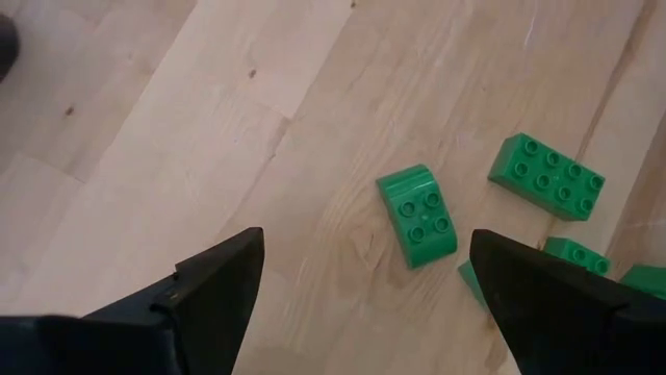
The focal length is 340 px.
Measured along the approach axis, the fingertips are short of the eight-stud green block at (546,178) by 11 cm.
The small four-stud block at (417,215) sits 11 cm from the gripper's fingertips.
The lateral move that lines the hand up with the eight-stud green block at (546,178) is 12 cm right.
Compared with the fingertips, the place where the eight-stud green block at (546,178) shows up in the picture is higher.
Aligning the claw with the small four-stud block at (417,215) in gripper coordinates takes 4 cm right and 3 cm down.
